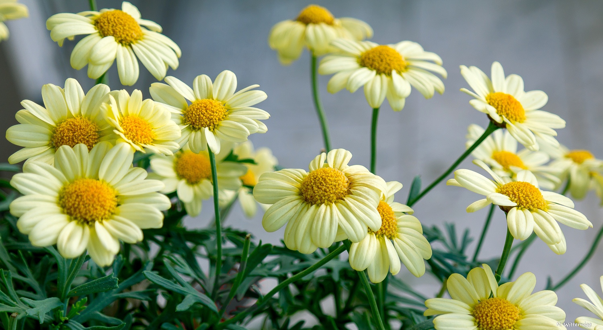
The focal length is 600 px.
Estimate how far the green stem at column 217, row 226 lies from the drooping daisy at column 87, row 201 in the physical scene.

About 2.0 inches.

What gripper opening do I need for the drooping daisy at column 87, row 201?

About 1.6 inches.

